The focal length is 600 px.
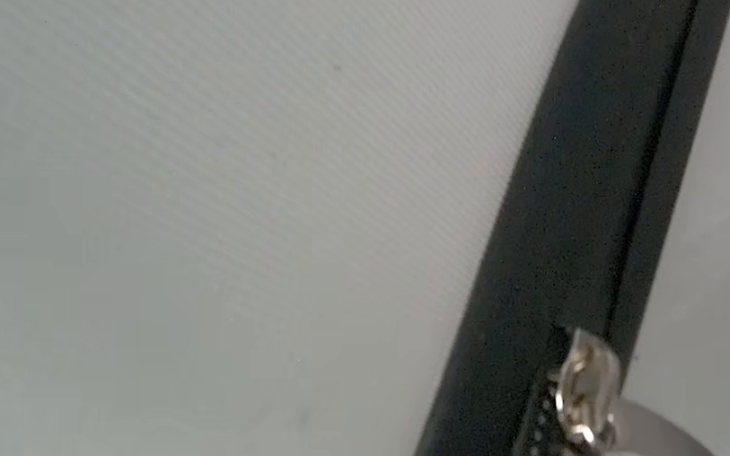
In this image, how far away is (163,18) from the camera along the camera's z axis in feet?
0.225

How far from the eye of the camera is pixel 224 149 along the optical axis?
0.070m

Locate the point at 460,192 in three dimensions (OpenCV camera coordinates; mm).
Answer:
(13, -5, 82)

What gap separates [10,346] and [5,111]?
0.019 m

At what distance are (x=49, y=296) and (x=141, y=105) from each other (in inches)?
0.71

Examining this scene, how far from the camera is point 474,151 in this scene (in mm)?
81

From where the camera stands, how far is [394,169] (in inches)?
3.03

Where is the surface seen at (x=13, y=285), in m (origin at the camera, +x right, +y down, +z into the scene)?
(-0.029, 0.005, 0.067)

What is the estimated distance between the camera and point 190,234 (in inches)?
2.77

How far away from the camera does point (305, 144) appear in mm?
73

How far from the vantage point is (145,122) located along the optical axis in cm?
6.8

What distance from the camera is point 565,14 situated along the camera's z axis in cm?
8.5

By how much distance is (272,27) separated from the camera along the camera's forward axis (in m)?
0.071

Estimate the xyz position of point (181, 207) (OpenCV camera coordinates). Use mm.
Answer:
(-17, -2, 70)
